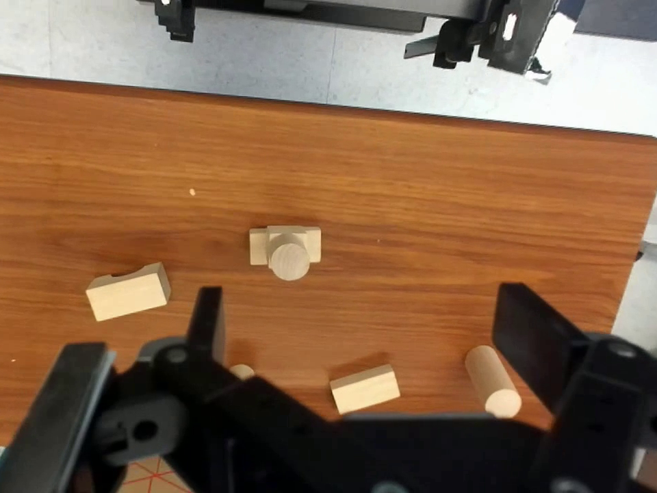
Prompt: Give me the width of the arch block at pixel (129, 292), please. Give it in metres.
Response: About 0.034 m.

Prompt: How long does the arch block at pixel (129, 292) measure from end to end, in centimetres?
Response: Roughly 6.7 cm at its longest.

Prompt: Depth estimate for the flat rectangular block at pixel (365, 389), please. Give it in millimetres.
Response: It's roughly 518 mm from the lens.

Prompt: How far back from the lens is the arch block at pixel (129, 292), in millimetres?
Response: 427 mm from the camera.

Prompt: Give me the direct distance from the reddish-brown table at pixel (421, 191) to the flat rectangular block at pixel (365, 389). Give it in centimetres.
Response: Close to 21.1 cm.

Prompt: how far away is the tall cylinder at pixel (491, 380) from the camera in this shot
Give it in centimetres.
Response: 50.0 cm, roughly.

